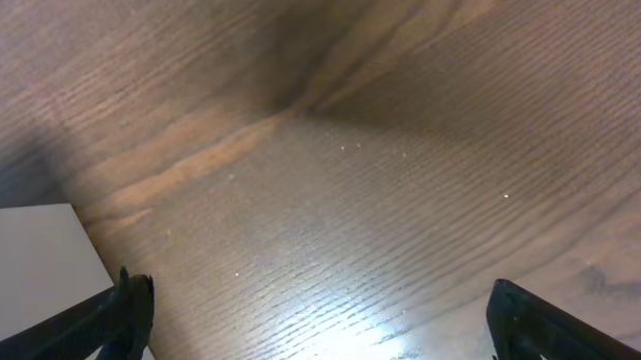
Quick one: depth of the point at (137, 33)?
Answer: 9.7 inches
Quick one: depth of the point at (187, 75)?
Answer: 9.5 inches
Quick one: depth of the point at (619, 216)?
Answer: 8.7 inches
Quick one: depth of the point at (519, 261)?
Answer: 8.9 inches
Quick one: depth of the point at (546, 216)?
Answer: 8.8 inches
